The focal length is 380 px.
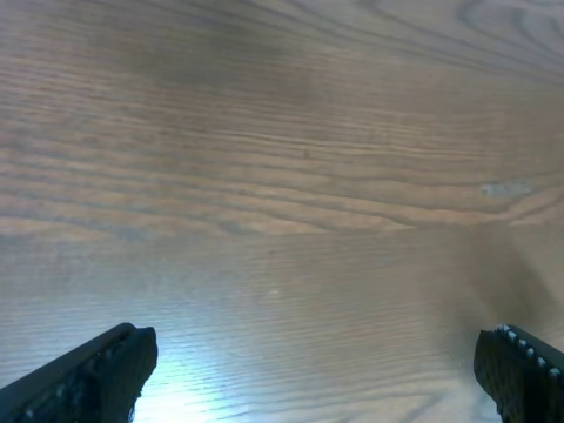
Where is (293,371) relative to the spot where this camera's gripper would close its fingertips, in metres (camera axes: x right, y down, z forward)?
(0.003, 0.114, 0.256)

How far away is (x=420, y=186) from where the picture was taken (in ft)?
1.334

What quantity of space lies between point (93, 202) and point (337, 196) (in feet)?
0.694

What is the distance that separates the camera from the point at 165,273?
0.324m

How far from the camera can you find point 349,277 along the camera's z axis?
37.4cm

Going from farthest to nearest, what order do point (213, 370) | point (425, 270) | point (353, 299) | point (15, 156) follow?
point (425, 270)
point (353, 299)
point (213, 370)
point (15, 156)

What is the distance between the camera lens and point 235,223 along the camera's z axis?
34.3 cm

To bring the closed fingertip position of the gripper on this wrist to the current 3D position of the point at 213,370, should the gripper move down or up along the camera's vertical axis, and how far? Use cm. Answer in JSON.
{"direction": "down", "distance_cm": 10.1}

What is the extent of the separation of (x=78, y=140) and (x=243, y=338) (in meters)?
0.210

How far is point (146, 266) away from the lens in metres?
0.320

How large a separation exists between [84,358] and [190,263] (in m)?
0.256

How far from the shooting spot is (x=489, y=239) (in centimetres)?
43.2

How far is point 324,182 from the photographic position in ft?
1.221

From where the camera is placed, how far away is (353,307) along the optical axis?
1.223ft

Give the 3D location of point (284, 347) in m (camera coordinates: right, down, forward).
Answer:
(0.003, 0.124, 0.350)

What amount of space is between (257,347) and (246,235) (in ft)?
0.327

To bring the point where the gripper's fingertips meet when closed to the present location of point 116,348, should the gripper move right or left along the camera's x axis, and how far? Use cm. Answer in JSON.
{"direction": "left", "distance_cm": 4.5}

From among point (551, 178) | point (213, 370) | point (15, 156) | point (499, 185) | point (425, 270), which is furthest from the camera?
point (551, 178)

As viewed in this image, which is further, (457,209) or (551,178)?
(551,178)

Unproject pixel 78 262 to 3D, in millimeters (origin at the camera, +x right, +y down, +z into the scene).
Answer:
(-154, 39, 306)

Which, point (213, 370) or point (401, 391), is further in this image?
point (401, 391)

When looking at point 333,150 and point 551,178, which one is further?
point 551,178

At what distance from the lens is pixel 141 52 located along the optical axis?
329 mm

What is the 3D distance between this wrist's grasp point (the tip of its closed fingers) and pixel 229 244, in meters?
0.252

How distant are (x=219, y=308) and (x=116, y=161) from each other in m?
0.147

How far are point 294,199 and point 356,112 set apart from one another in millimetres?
115

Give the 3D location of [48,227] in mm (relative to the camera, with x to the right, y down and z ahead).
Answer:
(-173, 12, 302)
